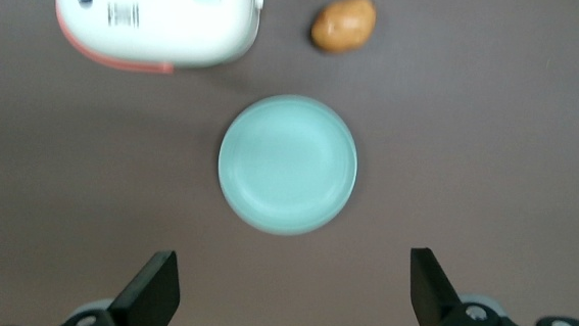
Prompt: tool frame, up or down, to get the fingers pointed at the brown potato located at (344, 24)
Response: up

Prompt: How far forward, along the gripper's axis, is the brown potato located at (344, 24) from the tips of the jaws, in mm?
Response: 377

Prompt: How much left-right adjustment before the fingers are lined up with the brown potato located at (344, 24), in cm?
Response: 3.5 to the right

